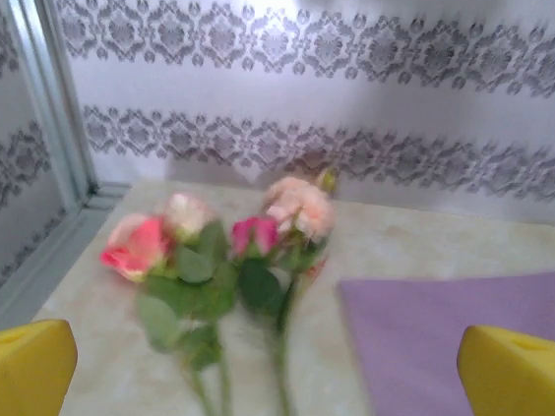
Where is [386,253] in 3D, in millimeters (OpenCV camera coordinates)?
(128, 53, 464)

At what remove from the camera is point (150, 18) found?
43.0 centimetres

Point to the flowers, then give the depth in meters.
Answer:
(300, 208), 0.423 meters

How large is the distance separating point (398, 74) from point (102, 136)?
392 millimetres

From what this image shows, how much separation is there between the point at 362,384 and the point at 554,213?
37.2cm

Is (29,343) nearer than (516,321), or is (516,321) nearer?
(29,343)

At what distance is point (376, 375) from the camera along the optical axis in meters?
0.340

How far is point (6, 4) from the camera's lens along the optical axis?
399 millimetres

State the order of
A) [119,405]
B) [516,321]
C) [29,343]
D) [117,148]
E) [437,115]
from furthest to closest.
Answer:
[117,148]
[437,115]
[516,321]
[119,405]
[29,343]

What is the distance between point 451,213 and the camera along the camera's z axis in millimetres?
533

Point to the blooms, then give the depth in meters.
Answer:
(257, 234), 0.416 meters

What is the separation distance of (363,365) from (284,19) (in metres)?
0.359

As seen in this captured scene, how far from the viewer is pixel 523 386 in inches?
2.96

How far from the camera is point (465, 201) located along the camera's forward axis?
1.709 feet

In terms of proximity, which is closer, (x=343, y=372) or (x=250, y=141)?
(x=343, y=372)

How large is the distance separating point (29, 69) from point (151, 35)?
0.152m

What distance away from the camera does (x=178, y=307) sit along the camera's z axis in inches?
14.44

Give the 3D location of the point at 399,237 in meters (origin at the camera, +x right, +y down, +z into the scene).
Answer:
(0.151, 0.037, 0.488)

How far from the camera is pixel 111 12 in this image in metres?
0.430
